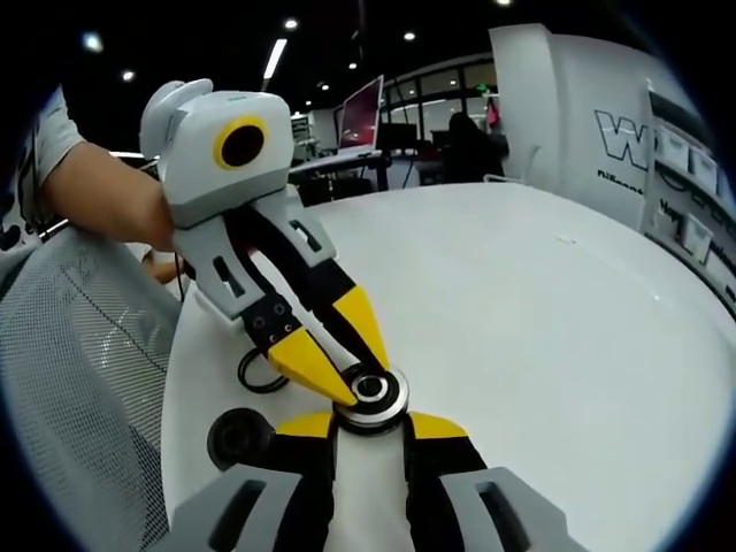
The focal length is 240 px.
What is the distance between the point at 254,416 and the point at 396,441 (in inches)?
3.03

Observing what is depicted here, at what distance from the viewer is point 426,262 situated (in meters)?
0.268

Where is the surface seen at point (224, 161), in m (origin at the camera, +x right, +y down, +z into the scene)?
(-0.067, -0.059, 0.085)

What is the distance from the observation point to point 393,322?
7.48 inches

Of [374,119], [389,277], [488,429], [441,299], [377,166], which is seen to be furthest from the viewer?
[377,166]

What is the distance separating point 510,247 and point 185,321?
414 mm

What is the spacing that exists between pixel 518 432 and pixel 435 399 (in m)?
0.056

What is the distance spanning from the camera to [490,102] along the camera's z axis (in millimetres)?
1724

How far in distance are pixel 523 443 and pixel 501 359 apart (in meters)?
0.064

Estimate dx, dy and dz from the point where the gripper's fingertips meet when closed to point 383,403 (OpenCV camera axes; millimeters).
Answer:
(2, -6, -12)

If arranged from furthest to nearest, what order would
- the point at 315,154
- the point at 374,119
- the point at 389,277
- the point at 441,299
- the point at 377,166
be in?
1. the point at 315,154
2. the point at 377,166
3. the point at 374,119
4. the point at 389,277
5. the point at 441,299

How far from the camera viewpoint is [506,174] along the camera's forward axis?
1867 millimetres

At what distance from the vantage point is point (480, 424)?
112 mm

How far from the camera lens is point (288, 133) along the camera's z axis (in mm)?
101

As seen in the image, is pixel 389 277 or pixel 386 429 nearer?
pixel 386 429

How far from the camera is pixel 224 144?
79mm

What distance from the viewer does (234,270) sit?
104 millimetres

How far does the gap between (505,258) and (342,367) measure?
23.7cm

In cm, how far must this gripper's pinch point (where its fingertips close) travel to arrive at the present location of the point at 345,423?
2.2

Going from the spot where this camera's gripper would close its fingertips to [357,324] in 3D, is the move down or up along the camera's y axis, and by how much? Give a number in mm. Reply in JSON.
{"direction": "up", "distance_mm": 45}

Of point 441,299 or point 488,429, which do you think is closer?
point 488,429

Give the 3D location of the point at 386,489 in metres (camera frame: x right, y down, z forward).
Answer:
(0.008, 0.096, 0.089)

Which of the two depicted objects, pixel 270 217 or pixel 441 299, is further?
pixel 441 299

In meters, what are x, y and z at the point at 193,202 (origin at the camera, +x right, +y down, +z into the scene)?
(-0.082, -0.041, 0.085)

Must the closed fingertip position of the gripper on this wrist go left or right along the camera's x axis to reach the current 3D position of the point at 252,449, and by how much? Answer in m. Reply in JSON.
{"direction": "left", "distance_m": 0.063}

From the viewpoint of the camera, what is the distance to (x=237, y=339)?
184mm

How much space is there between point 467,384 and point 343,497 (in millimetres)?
99
